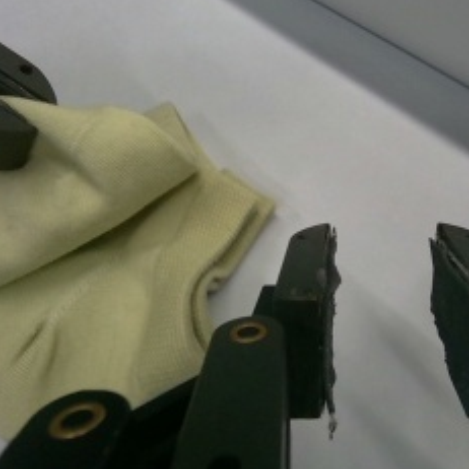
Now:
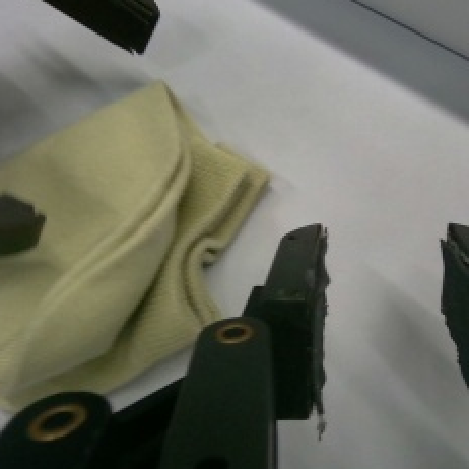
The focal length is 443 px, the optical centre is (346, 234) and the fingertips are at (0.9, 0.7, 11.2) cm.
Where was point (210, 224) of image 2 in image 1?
[217, 253]
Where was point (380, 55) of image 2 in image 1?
[386, 82]
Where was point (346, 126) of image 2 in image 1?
[351, 153]
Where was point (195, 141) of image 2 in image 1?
[203, 167]
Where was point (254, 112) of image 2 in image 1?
[261, 137]
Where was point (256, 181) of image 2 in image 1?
[262, 211]
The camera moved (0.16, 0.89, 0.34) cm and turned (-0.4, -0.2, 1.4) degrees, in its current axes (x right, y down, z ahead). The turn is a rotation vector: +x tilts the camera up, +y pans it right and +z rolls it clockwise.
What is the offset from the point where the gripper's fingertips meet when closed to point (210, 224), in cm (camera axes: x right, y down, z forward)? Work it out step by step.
Same point in image 1: (217, 253)
Lens distortion: small
With the camera's turn undone = (217, 253) rotated by (0.4, 0.2, -1.4) degrees = (219, 253)
Shift in y = 253 − 224 = 29 px
Pixels from centre = 253 − 234 = 19 px
Depth = (focal length × move down − pixels from centre × move ahead) / shift = (443 × 0.89 − 19 × 0.34) / 29 = (394.27 − 6.46) / 29 = 387.81 / 29 = 13.4 cm
Right of the camera = (x − centre x) × depth / focal length = (210 − 346) × 13.4 / 443 = -4.1 cm
Down from the camera = (y − centre y) × depth / focal length = (224 − 234) × 13.4 / 443 = -0.3 cm
Offset = (right, down, depth) − fingertips = (-4.1, -0.3, 13.4) − (0.9, 0.7, 11.2) = (-5.0, -1.0, 2.2) cm
Between the fingers? no
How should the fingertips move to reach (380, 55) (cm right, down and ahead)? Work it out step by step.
Same point in image 1: (386, 82)
Lens distortion: small
With the camera's turn undone = (386, 82) rotated by (0.4, 0.2, -1.4) degrees = (384, 78)
Shift in y = 78 − 55 = 23 px
Pixels from centre = 78 − 234 = -156 px
Depth = (focal length × move down − pixels from centre × move ahead) / shift = (443 × 0.89 − (-156) × 0.34) / 23 = (394.27 − (-53.04)) / 23 = 447.31 / 23 = 19.4 cm
Right of the camera = (x − centre x) × depth / focal length = (380 − 346) × 19.4 / 443 = 1.5 cm
Down from the camera = (y − centre y) × depth / focal length = (55 − 234) × 19.4 / 443 = -7.8 cm
Offset = (right, down, depth) − fingertips = (1.5, -7.8, 19.4) − (0.9, 0.7, 11.2) = (0.6, -8.5, 8.2) cm
Between the fingers? no
